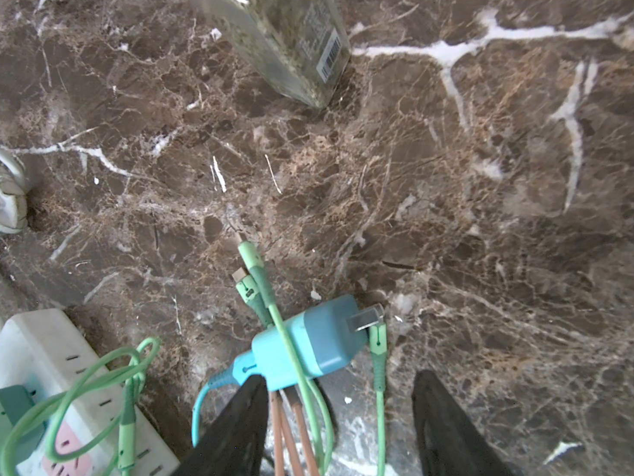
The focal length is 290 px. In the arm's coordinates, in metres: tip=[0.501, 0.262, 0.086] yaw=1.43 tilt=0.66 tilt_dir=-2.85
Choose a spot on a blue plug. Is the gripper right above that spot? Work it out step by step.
Blue plug: at (312, 342)
Going straight down, the gripper lands at: (375, 338)
Offset right in the picture ~ -0.022 m
Offset up in the picture ~ 0.005 m
Picture right, in the arm's axes = (cos(yaw), sin(yaw)) = (cos(1.43), sin(1.43)) = (0.140, 0.990)
Picture up, in the arm's axes = (-sin(yaw), cos(yaw)) = (-0.990, 0.140)
Move = offset right * picture right + offset up * picture up = -0.022 * (0.140, 0.990) + 0.005 * (-0.990, 0.140) = (-0.008, -0.021) m
Target = tip + move = (0.501, 0.262) + (-0.008, -0.021) = (0.493, 0.241) m
Length of the move = sqrt((-0.008)**2 + (-0.021)**2) = 0.022 m
Lined up (within 0.02 m)? 0.022 >= 0.02, so no
